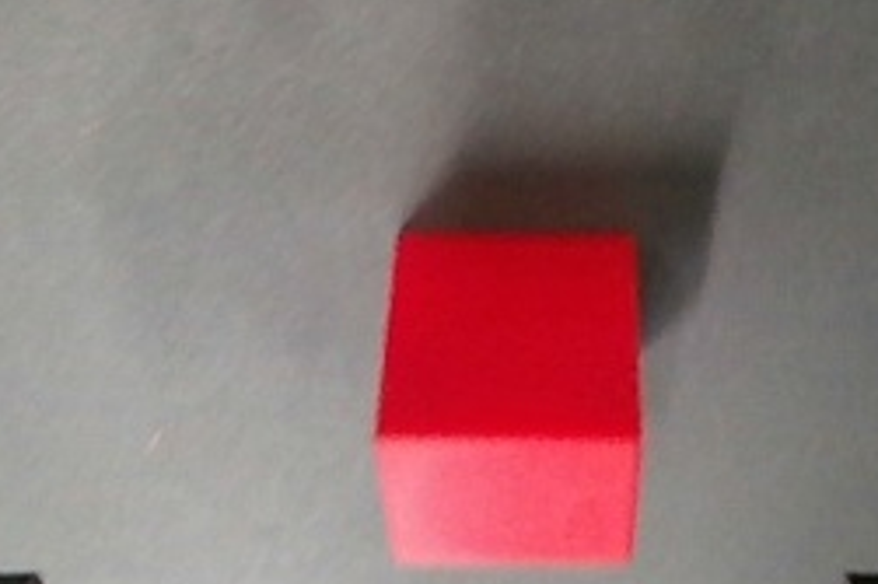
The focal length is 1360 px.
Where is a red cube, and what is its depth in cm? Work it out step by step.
Pixel: (508, 442)
Edge pixels: (508, 236), (508, 564)
Size in the image = 564 - 236 = 328 px
True size ≈ 4.6 cm
Depth = focal length * true size / size in the image = 1360 * 4.6 / 328 = 19.1 cm
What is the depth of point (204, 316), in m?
0.22
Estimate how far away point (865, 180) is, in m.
0.20
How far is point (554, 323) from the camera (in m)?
0.19
